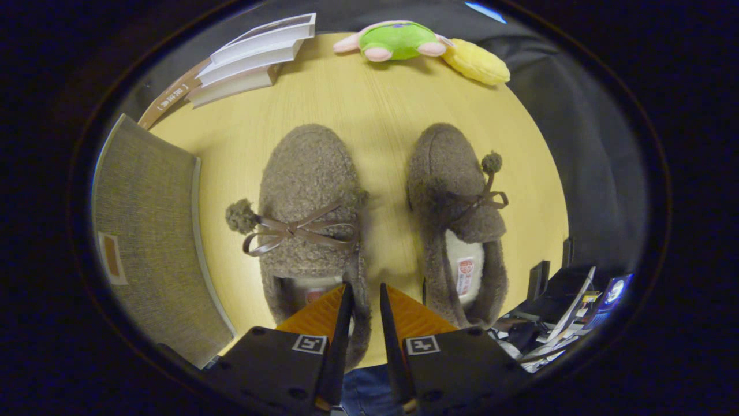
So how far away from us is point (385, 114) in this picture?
8.5 inches
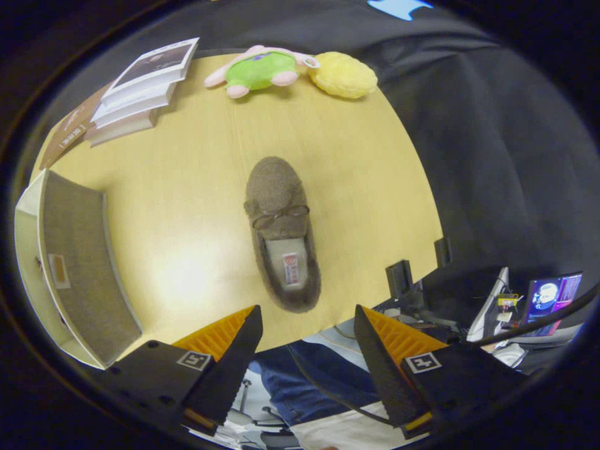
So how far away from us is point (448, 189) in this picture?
32.0 inches
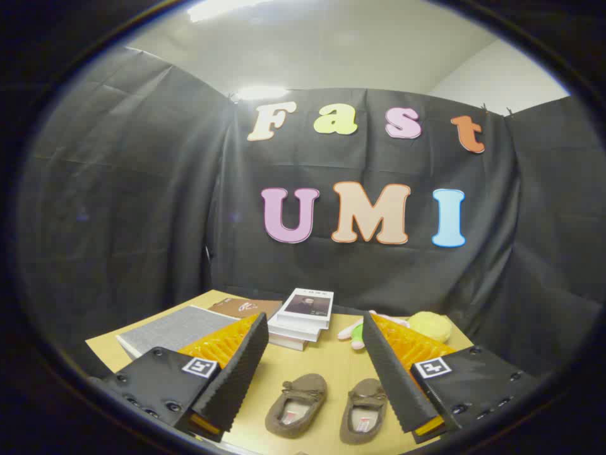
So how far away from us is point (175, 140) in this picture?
32.4 inches
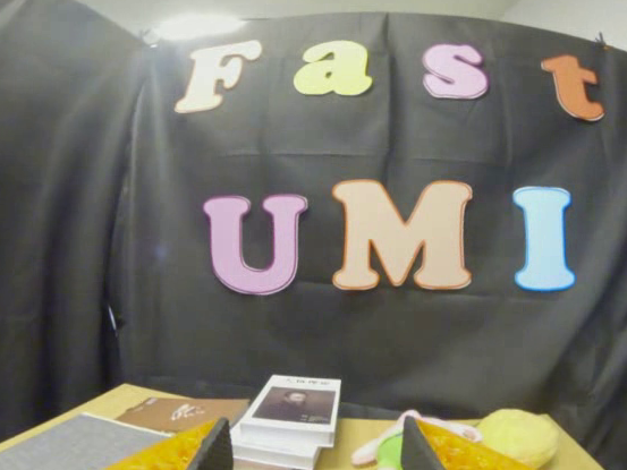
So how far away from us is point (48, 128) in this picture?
32.0 inches
